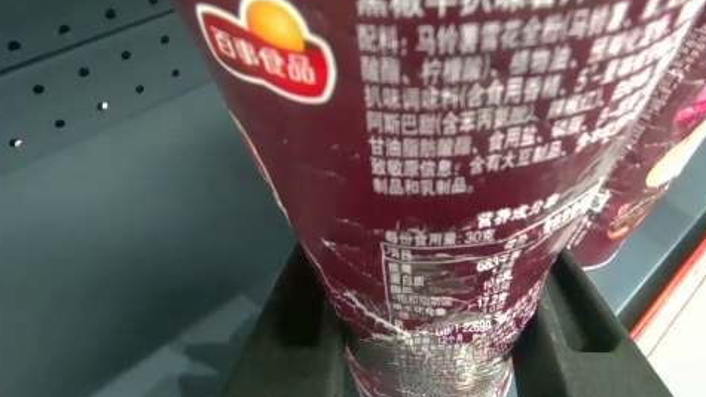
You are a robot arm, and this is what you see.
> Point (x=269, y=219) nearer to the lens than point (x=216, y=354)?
No.
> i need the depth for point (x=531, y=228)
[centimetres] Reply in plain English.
It's about 6.0 cm away.
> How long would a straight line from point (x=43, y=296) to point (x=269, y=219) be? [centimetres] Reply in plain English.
approx 10.4 cm
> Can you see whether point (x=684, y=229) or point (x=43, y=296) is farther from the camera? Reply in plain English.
Point (x=684, y=229) sits farther back.
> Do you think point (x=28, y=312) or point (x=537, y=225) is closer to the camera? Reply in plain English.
Point (x=537, y=225) is closest.
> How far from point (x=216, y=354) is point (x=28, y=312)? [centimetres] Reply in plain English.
Somewhere around 8.0 cm.
